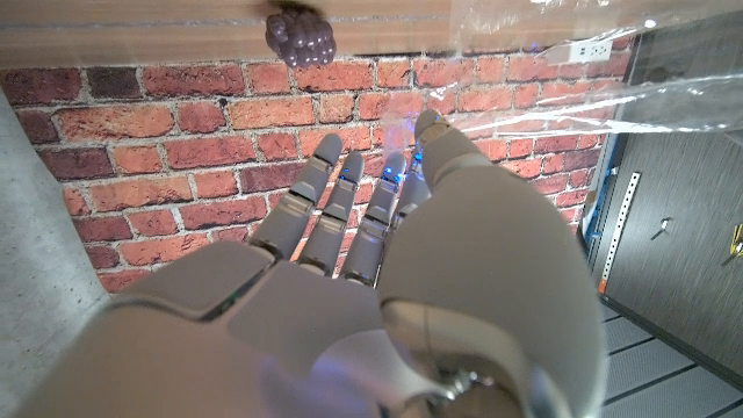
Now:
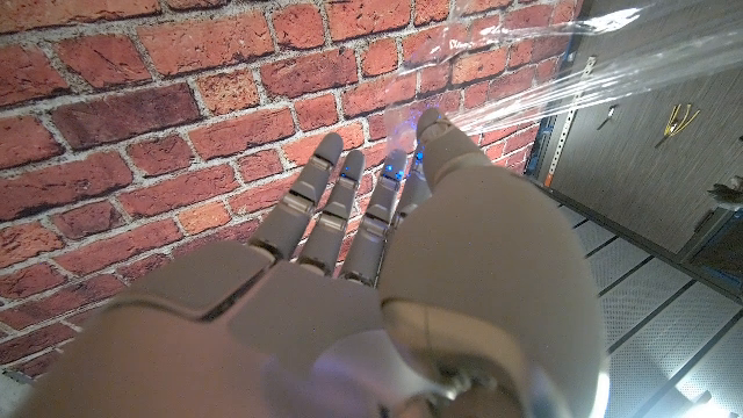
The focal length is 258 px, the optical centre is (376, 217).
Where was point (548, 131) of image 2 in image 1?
[597, 236]
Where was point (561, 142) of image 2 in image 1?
[612, 248]
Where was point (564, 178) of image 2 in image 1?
[620, 286]
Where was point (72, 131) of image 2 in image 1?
[246, 182]
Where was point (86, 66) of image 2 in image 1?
[268, 148]
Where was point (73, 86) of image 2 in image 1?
[258, 158]
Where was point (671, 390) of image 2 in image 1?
out of view
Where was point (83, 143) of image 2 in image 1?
[248, 189]
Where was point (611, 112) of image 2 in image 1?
[664, 224]
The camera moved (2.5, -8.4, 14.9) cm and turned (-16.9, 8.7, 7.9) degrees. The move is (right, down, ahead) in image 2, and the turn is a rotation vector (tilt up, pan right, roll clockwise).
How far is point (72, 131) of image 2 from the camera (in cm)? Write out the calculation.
Match in image 1: (246, 182)
Lens distortion: small
Corrected for the turn = (246, 182) rotated by (16.9, -8.7, -7.9) degrees = (168, 116)
Parallax in x = 168 - 72 = 96 px
Pixels from centre = 168 - 376 = -208 px
Depth = (focal length * move right - pixels from centre * move ahead) / parallax = (258 * 2.5 - (-208) * 14.9) / 96 = (645 - (-3099.2)) / 96 = 3744.2 / 96 = 39.0 cm
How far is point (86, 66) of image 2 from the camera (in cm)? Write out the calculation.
Match in image 1: (268, 148)
Lens distortion: small, but non-square pixels can throw off triangulation
Depth by eye ≈ 35.6 cm
